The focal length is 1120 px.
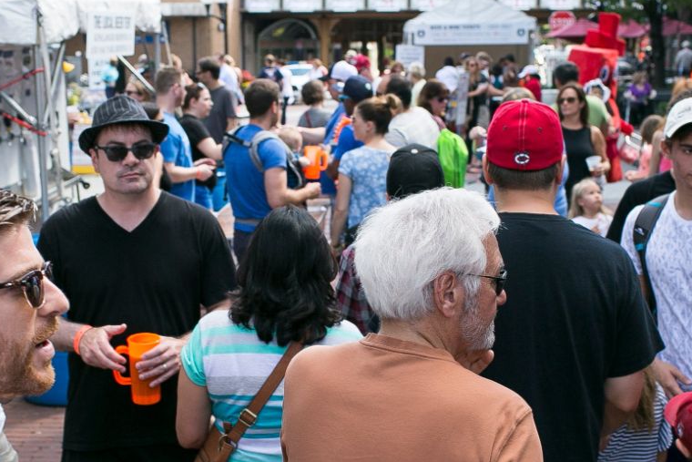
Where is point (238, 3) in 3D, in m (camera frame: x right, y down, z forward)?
(-5.23, -11.02, 54.23)

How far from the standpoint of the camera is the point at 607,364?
2.99 m

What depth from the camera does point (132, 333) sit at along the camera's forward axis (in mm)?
3812

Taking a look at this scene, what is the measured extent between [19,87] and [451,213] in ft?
27.4

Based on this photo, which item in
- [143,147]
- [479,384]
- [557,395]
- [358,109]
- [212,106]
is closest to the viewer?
[479,384]

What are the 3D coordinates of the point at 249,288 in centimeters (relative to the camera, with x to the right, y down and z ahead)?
(-28, 17, 324)

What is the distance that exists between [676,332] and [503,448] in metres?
1.97

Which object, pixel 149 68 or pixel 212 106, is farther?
pixel 149 68

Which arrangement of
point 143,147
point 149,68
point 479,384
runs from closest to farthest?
point 479,384 < point 143,147 < point 149,68

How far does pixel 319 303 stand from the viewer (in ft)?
10.6

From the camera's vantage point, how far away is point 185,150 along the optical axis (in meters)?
8.83

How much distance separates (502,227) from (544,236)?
11 cm

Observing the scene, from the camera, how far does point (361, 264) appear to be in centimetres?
236

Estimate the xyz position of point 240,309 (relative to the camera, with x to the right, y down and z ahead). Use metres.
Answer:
(-0.30, 0.23, 3.22)

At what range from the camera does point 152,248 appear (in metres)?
3.79

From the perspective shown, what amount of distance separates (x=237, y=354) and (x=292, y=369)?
0.78m

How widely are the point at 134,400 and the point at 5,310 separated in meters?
1.83

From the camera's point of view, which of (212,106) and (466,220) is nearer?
(466,220)

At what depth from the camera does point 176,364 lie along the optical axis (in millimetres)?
3542

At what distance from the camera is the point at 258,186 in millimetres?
7595

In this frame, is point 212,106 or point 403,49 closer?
point 212,106

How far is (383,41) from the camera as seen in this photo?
2552 inches

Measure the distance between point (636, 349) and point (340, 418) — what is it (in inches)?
41.9
